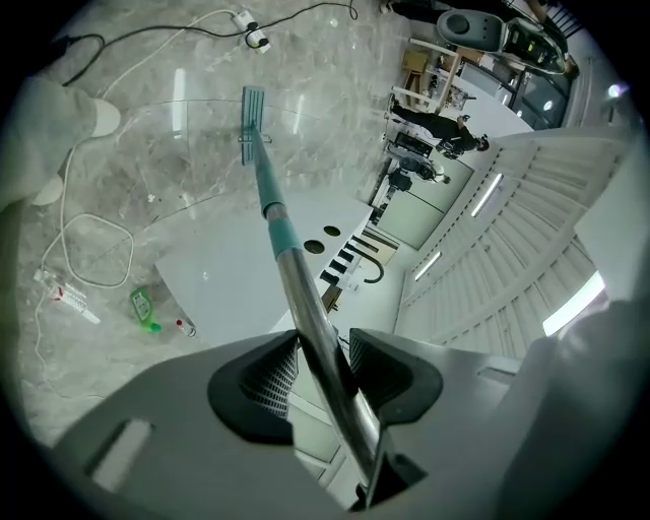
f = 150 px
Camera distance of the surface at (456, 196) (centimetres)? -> Roughly 385.3 cm.
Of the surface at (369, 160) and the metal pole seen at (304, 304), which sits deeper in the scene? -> The surface at (369, 160).
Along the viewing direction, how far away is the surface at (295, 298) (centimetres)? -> Roughly 10.0 cm.
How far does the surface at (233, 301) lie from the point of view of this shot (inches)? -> Roughly 18.0 in.
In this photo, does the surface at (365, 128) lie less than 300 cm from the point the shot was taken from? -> Yes.
